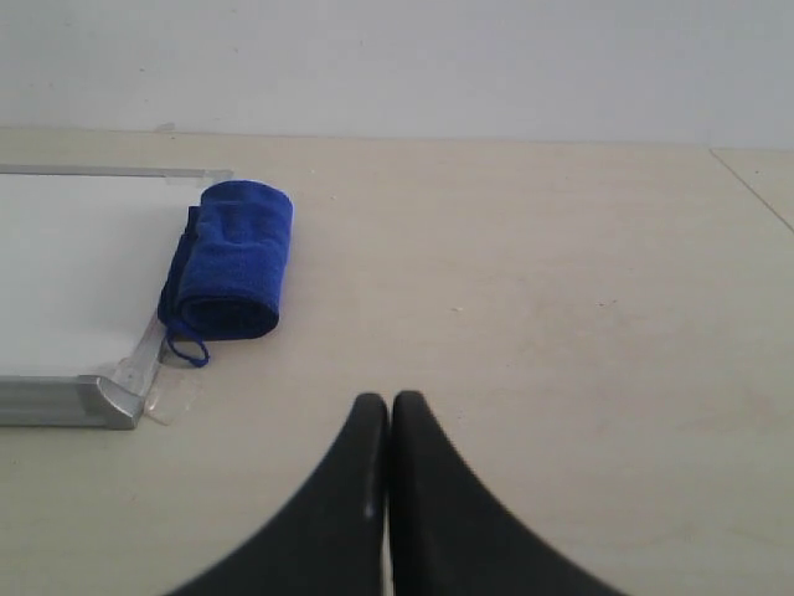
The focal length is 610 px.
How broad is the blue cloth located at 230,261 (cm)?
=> Approximately 8.1 centimeters.
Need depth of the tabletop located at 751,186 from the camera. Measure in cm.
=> Maybe 60.5 centimeters.
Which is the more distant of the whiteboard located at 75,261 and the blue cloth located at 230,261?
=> The whiteboard is further away.
